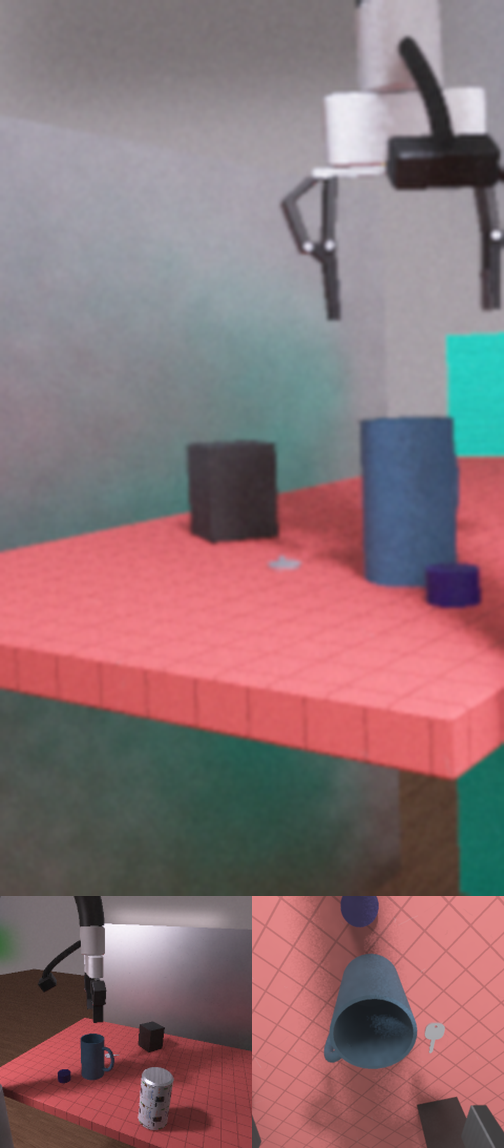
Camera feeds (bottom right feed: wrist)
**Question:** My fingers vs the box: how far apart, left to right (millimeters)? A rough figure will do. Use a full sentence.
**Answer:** The left/right gap between the gripper fingers and the box measures 120 mm to the right.

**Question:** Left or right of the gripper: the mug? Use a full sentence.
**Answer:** To center on the mug, the arm must translate right.

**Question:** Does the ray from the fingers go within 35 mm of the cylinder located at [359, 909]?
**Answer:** no

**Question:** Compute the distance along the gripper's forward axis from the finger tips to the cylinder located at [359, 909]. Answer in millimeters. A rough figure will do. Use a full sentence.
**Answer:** Along the gripper's pointing direction, the cylinder located at [359, 909] lies ahead of the fingertips by 164 mm.

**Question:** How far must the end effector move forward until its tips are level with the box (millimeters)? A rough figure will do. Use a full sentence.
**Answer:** In the pointing direction, the distance still to close between the jaws and the box is 146 mm.

